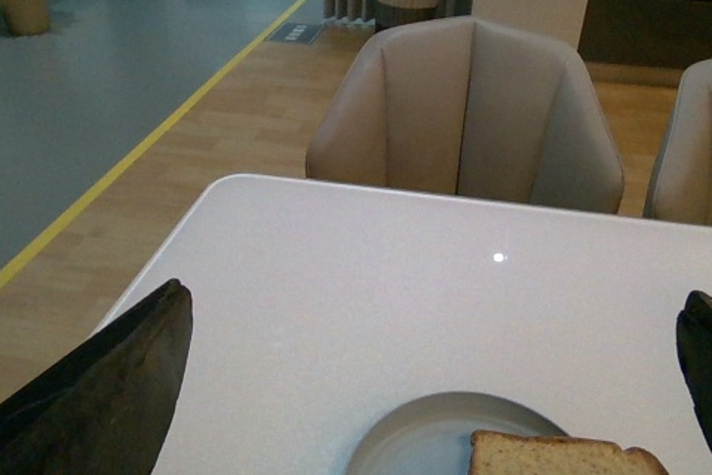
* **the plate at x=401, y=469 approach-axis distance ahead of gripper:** 20.2 cm
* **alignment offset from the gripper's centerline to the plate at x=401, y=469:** right 0.9 cm, down 34.6 cm
